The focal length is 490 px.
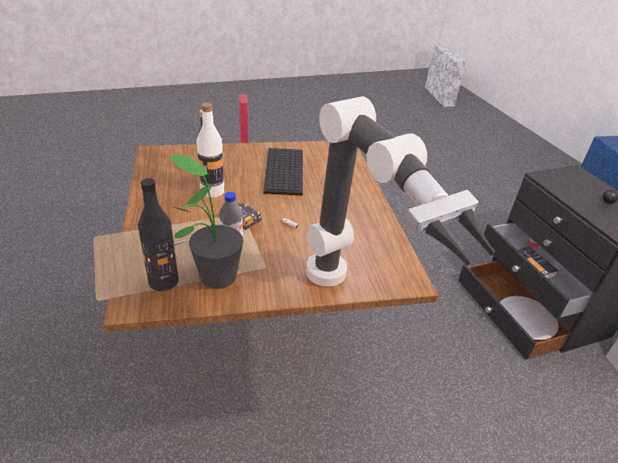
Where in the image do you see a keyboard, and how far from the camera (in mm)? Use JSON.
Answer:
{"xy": [284, 172], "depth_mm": 1714}

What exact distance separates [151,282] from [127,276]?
3.59 inches

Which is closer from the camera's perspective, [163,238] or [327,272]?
[163,238]

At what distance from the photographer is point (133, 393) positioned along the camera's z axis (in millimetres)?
1773

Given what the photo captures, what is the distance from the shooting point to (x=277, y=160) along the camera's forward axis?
1.772 metres

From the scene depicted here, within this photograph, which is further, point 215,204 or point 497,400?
point 497,400

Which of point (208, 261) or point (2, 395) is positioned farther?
point (2, 395)

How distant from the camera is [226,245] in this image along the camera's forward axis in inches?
47.65

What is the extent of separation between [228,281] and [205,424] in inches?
28.33

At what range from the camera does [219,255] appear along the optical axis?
3.859ft

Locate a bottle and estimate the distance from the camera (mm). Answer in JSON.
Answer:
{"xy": [157, 241], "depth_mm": 1140}

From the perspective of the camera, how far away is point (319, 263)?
4.197 ft

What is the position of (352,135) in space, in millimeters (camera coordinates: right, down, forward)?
(90, -199, 1011)

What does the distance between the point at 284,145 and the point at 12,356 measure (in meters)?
1.318

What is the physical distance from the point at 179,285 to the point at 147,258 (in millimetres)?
122

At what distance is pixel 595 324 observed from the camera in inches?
78.75

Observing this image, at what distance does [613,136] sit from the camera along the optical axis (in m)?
2.461

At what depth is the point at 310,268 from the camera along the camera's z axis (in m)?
1.293

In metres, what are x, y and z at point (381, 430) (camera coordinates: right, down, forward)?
(0.255, 0.701, 1.722)
